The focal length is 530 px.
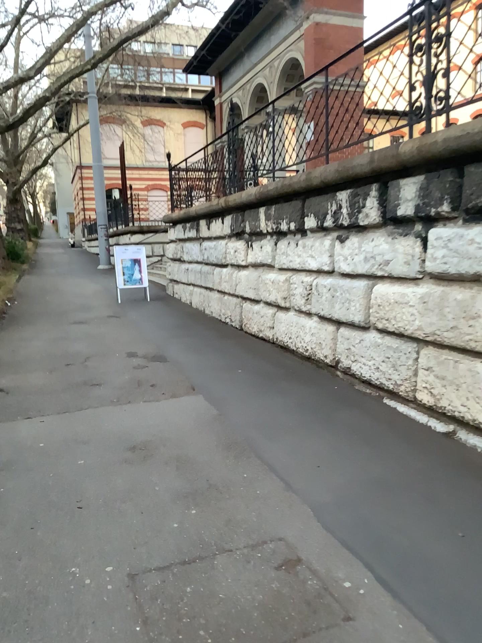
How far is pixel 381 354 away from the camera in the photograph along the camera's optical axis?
174 inches

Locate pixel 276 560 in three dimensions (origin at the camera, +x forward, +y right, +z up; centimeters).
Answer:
(234, 16, -108)

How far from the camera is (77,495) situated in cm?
295

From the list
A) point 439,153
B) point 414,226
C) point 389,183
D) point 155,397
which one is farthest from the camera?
point 155,397

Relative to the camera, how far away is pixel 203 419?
4125 millimetres

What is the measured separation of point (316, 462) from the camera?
3.31 m

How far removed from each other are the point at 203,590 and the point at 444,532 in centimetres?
116

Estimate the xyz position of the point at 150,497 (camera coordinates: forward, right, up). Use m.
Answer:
(2.91, -0.49, -1.00)

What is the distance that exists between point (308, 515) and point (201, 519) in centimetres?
55

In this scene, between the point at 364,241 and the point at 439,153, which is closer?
the point at 439,153

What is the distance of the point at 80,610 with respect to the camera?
2.05 metres

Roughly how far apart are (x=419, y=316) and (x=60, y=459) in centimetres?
271

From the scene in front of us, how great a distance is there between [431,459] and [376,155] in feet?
7.95

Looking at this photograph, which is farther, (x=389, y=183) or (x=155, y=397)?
(x=155, y=397)

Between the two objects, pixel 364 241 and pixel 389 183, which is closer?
pixel 389 183

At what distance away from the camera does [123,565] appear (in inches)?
91.5

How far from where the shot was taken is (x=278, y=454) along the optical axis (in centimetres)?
344

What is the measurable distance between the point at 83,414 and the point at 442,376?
273 cm

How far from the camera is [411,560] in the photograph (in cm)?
229

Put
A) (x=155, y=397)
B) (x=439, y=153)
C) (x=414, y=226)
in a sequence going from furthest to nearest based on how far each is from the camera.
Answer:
(x=155, y=397) → (x=414, y=226) → (x=439, y=153)

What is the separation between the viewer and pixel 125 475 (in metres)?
3.19

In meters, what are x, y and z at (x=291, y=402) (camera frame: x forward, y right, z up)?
(4.48, 0.43, -0.73)

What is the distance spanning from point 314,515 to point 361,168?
3.01m
